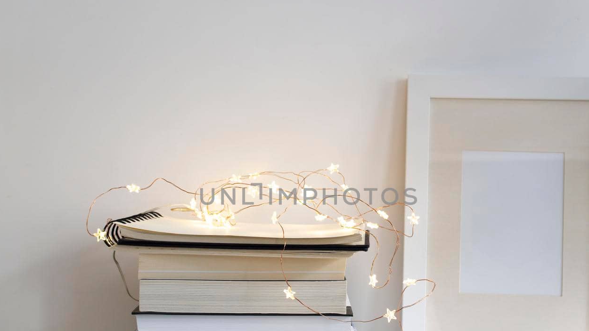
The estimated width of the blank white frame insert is 4 inches.
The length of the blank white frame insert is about 6 inches.
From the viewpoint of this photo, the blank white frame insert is 30 inches away.
